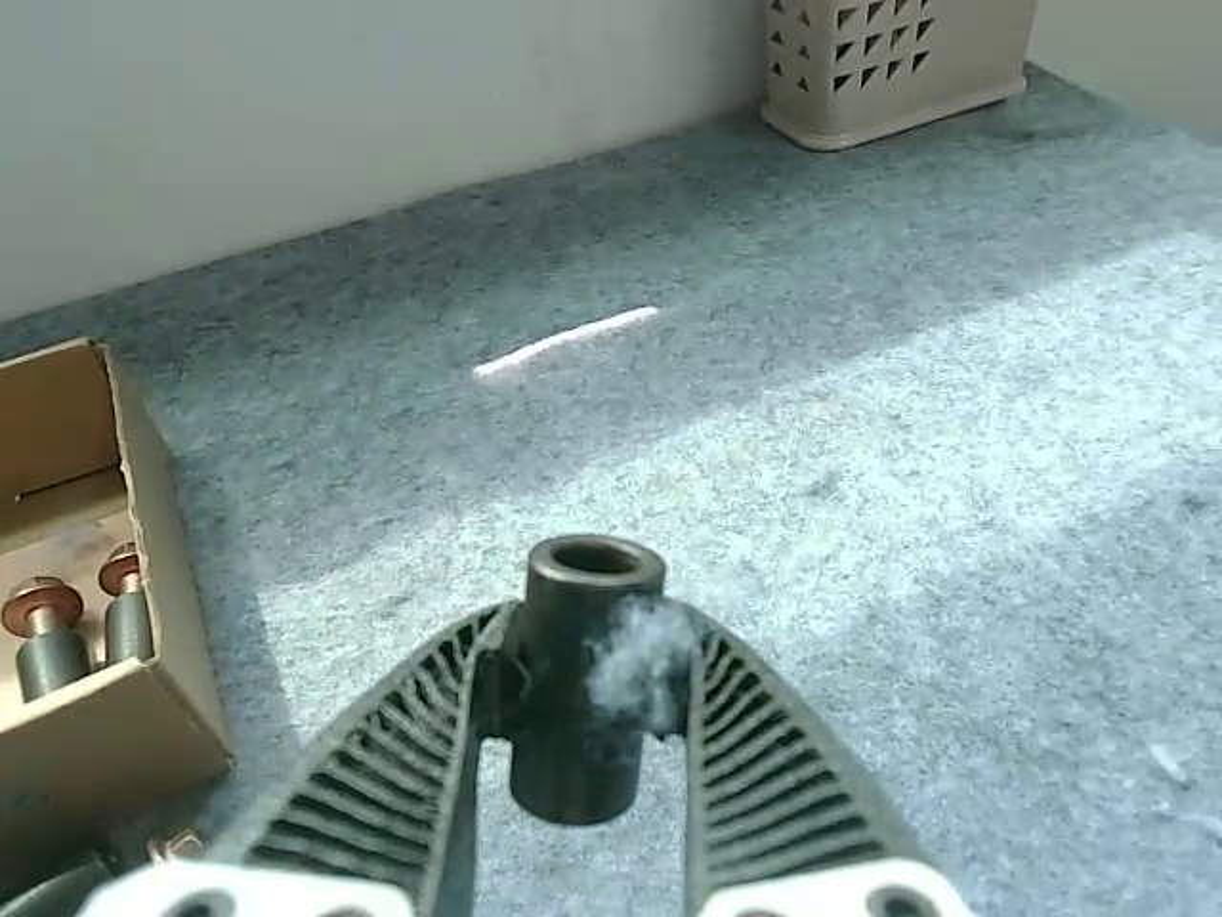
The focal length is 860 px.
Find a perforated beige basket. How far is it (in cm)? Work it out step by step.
Position in the image: (898, 60)
Endpoints: (766, 75), (1024, 75)
Apparent size = 1024 - 766 = 258 px
Real size ~ 14.2 cm
Distance = focal length * real size / apparent size = 860 * 14.2 / 258 = 47.3 cm
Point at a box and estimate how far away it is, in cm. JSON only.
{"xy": [75, 554], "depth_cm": 29.0}
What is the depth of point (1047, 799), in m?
0.210
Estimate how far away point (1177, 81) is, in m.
0.601
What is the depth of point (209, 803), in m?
0.226
